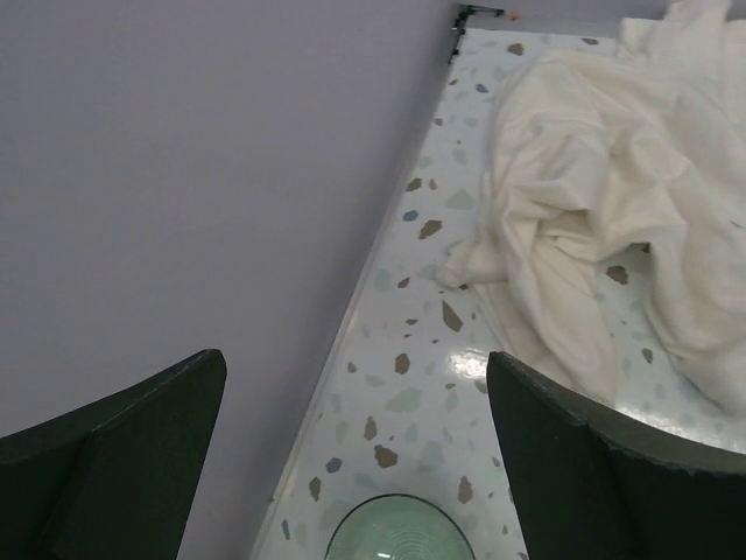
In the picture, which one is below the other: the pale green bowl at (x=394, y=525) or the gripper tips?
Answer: the pale green bowl at (x=394, y=525)
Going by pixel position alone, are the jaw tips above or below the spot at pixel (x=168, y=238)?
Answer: below
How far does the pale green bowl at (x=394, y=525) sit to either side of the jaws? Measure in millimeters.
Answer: 19 mm to the right
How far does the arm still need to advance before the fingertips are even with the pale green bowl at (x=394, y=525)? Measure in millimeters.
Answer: about 15 mm
